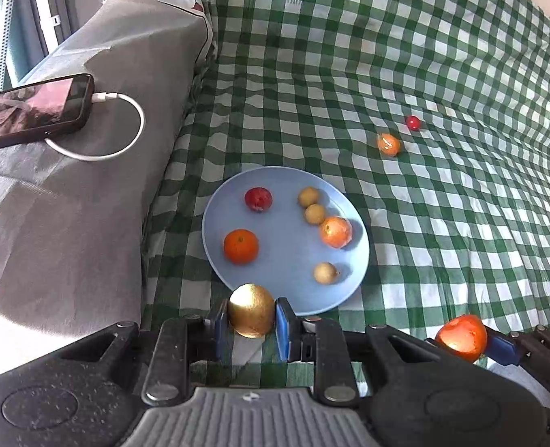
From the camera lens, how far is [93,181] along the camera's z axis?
0.656 feet

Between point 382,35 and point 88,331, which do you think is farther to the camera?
point 382,35

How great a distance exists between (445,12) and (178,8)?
567mm

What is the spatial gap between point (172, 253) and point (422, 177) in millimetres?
413

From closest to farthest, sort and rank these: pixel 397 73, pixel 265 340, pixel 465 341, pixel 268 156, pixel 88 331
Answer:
pixel 465 341 < pixel 88 331 < pixel 265 340 < pixel 268 156 < pixel 397 73

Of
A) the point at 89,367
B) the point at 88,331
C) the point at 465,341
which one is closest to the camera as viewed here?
the point at 89,367

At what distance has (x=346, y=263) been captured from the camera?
1.119 feet

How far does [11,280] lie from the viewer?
13.3 centimetres

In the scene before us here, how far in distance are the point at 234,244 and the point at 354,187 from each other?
211mm

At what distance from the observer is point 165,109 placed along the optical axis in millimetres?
324

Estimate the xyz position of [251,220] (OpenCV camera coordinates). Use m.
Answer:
(-0.027, -0.003, 0.352)

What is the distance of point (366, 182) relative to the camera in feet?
1.44

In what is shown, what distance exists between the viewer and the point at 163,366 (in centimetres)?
6.7

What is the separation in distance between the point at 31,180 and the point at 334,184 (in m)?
0.37

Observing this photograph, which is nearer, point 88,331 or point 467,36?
point 88,331

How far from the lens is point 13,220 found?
14.6 centimetres

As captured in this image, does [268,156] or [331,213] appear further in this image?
[268,156]

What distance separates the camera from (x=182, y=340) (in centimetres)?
8.1

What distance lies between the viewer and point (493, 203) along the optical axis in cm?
48.9

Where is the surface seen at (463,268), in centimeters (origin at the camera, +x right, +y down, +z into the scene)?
(28.1, 6.4, 38.0)

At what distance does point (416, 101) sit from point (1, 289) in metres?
0.76

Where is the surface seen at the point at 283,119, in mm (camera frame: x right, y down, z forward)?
(15, -170, 477)
